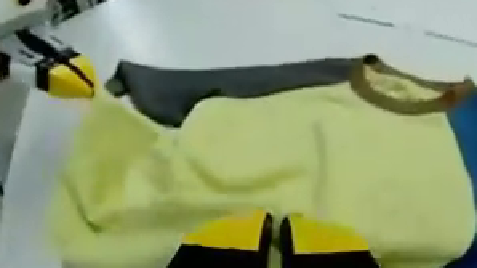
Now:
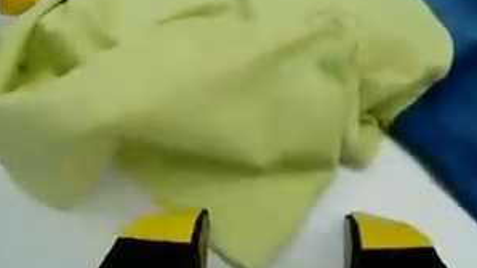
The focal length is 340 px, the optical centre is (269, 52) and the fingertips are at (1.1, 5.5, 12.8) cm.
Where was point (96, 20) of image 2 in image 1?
[197, 166]
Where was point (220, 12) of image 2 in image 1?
[299, 175]
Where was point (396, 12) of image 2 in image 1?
[446, 193]
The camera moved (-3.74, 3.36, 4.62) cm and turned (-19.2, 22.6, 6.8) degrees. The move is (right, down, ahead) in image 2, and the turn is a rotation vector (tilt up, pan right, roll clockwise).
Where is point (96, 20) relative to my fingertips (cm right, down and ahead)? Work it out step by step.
Same point in image 1: (197, 166)
Lens distortion: too large to triangulate
Depth by eye ≈ 20.1 cm
Right of the camera ≈ -11.3 cm
Down from the camera ≈ -2.1 cm
From the fingertips = (right, down, depth) - fingertips = (-11.3, -2.1, 20.1) - (1.1, 5.5, 12.8) = (-12.4, -7.6, 7.3) cm
Between the fingers? no
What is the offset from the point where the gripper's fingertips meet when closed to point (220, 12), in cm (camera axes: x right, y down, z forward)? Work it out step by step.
Same point in image 1: (299, 175)
Lens distortion: too large to triangulate
Depth by eye ≈ 20.7 cm
Right of the camera = (x - centre x) * depth / focal length = (220 - 269) * 20.7 / 340 = -3.0 cm
Down from the camera = (y - centre y) * depth / focal length = (12 - 52) * 20.7 / 340 = -2.4 cm
From the fingertips = (right, down, depth) - fingertips = (-3.0, -2.4, 20.7) - (1.1, 5.5, 12.8) = (-4.1, -7.9, 7.9) cm
Between the fingers? no
